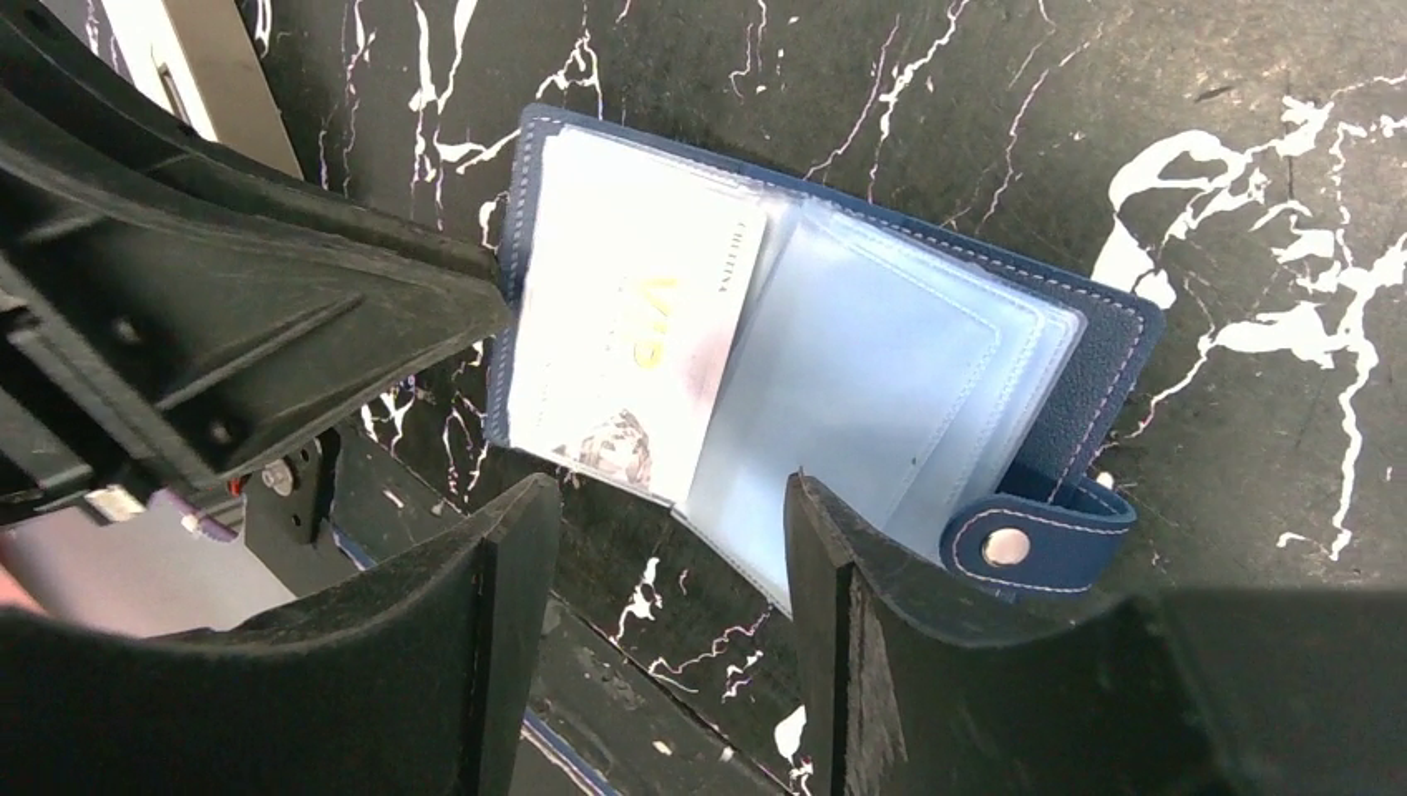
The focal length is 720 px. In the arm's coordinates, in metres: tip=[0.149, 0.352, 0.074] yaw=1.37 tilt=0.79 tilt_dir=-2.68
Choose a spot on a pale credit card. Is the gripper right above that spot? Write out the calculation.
Pale credit card: pixel (647, 231)
Where the gripper would land: (756, 436)
Offset right in the image ≈ -0.030 m
Offset up in the image ≈ 0.050 m
Image right, in the arm's axes = (cos(yaw), sin(yaw)) = (cos(1.37), sin(1.37)) = (0.199, 0.980)
Image up, in the arm's axes = (-sin(yaw), cos(yaw)) = (-0.980, 0.199)
Move = offset right × image right + offset up × image up = -0.030 × (0.199, 0.980) + 0.050 × (-0.980, 0.199) = (-0.055, -0.019) m
New position = tip + move = (0.149, 0.352) + (-0.055, -0.019) = (0.094, 0.333) m
Distance to move = √((-0.055)² + (-0.019)²) = 0.058 m
Lined up (within 0.02 m)? 0.058 ≥ 0.02, so no
